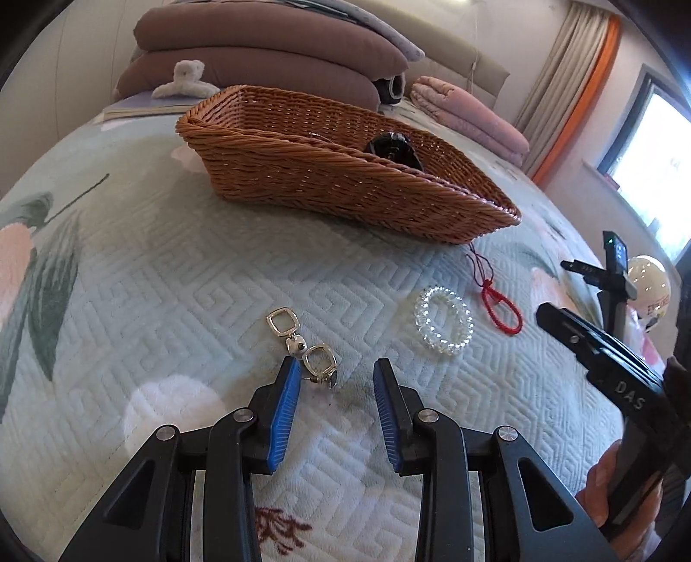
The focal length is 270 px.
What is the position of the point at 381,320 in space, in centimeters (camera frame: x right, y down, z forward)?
(2.4, 1.4, 15.4)

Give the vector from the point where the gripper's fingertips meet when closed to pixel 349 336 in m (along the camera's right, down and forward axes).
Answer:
(0.005, -0.013, 0.010)

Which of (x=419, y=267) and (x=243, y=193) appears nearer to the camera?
(x=243, y=193)

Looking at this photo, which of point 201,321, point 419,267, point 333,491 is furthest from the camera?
point 419,267

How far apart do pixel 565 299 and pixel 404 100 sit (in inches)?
56.67

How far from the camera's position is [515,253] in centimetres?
29.4

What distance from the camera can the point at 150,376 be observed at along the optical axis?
94 mm

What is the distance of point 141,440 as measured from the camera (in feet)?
0.25

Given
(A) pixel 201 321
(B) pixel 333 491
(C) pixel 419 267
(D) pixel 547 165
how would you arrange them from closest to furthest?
(B) pixel 333 491, (A) pixel 201 321, (C) pixel 419 267, (D) pixel 547 165

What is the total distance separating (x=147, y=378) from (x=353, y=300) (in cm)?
11.9

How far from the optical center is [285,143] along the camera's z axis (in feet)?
0.40

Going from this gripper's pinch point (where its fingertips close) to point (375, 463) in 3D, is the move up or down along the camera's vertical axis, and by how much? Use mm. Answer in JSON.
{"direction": "down", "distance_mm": 43}

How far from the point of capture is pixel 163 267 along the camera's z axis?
0.423 ft

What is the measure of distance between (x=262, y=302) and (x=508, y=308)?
209mm

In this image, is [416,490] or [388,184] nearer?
[416,490]

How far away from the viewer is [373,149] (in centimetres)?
20.4

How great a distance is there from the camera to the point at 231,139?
11.6 centimetres

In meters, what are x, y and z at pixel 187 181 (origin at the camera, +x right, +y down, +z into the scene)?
(-0.126, -0.094, 0.180)

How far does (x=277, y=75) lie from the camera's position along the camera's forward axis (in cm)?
39.3

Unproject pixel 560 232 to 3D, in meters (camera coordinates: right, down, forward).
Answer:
(0.661, -0.190, 0.580)

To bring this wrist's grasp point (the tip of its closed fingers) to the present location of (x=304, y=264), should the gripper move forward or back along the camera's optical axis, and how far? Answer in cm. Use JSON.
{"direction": "forward", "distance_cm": 3.2}

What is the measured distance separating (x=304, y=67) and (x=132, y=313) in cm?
56.1

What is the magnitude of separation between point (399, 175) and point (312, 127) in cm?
17.6

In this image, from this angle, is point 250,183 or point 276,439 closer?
point 276,439

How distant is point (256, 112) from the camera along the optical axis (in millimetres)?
234

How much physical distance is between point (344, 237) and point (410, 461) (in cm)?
15.7

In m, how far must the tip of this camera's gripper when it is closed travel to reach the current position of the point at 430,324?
0.07
